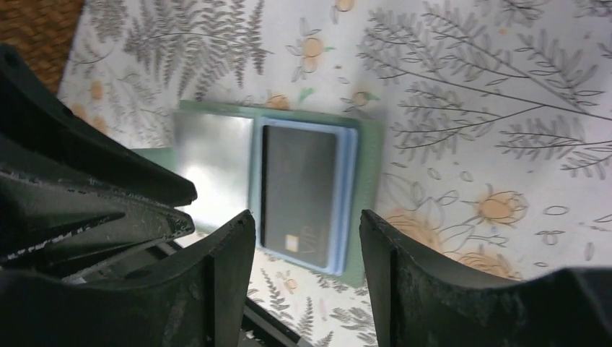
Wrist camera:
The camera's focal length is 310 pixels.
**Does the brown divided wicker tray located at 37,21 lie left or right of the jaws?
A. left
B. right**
A. left

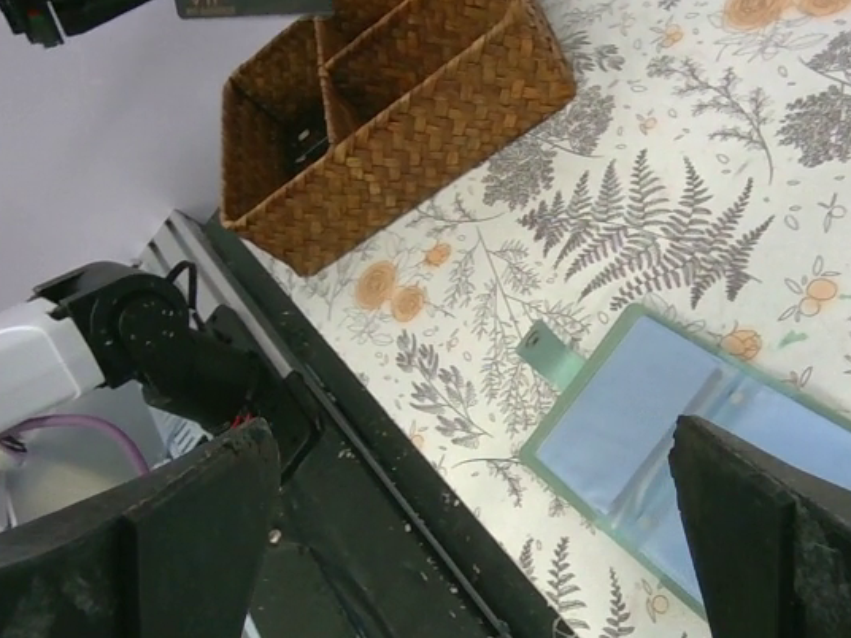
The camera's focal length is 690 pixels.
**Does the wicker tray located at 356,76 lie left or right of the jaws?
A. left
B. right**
A. left

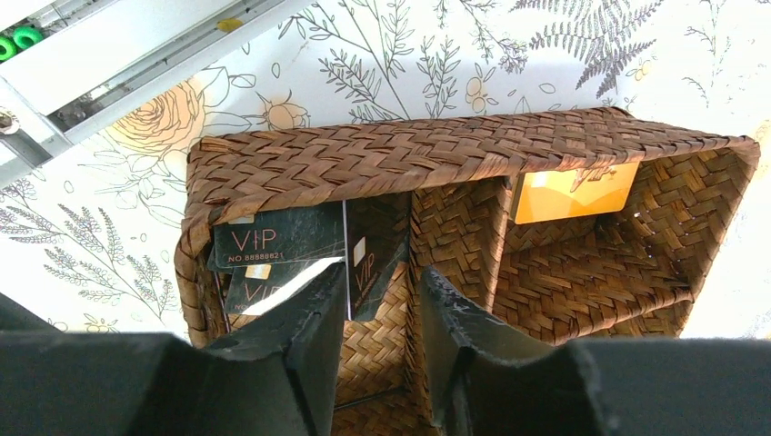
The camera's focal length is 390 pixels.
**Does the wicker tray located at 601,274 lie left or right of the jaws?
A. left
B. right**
B. right

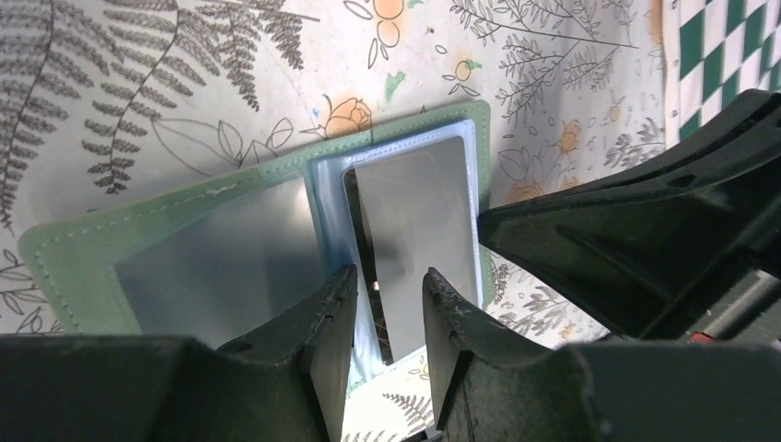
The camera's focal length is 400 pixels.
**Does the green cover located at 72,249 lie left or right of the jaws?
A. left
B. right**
A. left

